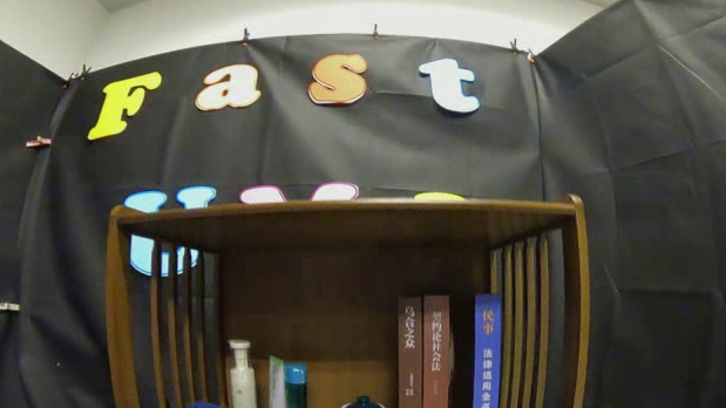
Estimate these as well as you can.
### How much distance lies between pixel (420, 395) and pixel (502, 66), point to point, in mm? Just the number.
1335

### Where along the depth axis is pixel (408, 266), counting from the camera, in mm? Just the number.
709

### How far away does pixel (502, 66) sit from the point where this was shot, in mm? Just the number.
1321

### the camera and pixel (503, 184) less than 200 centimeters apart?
yes

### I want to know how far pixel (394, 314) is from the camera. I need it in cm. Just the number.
68.1

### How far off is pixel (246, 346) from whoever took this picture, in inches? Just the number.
22.3

